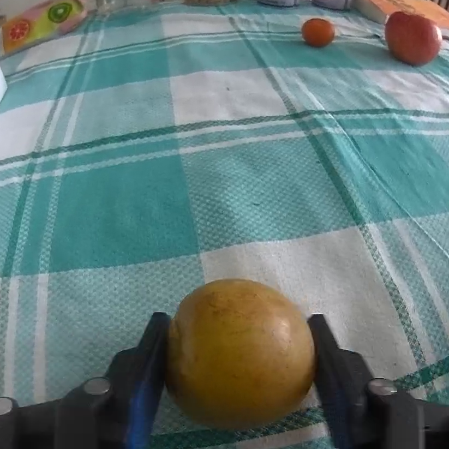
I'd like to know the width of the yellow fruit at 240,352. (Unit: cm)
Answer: Around 4.4 centimeters
